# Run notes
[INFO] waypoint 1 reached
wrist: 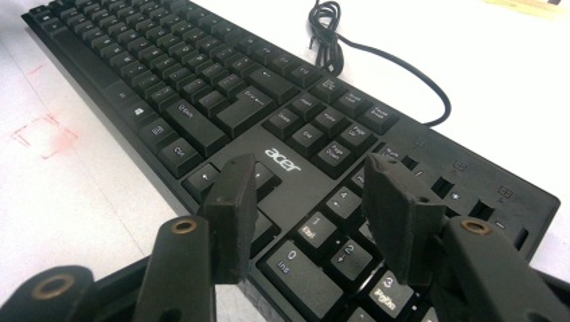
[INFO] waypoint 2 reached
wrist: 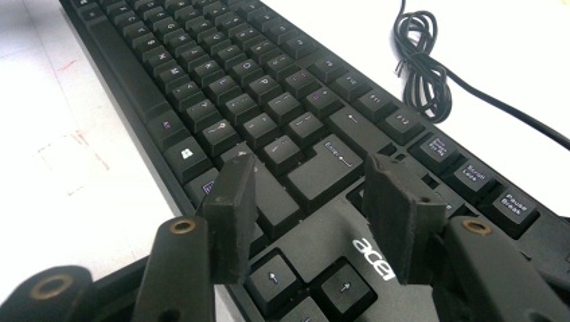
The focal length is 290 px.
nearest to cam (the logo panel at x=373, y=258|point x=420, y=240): Point x=420, y=240.
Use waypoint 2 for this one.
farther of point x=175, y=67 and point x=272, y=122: Point x=175, y=67.
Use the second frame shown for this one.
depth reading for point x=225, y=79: 17.0 centimetres.
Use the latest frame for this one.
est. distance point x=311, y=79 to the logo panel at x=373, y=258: 10.2 centimetres.
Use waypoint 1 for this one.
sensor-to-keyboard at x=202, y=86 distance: 19.3 centimetres.
